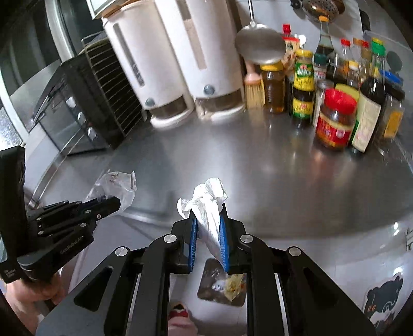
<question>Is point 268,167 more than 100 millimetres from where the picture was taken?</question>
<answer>yes</answer>
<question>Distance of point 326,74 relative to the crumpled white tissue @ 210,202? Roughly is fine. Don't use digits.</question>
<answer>four hundred thirteen millimetres</answer>
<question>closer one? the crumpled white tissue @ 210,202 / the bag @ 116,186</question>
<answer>the crumpled white tissue</answer>
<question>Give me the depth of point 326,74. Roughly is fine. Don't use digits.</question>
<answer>two hundred fifty millimetres</answer>
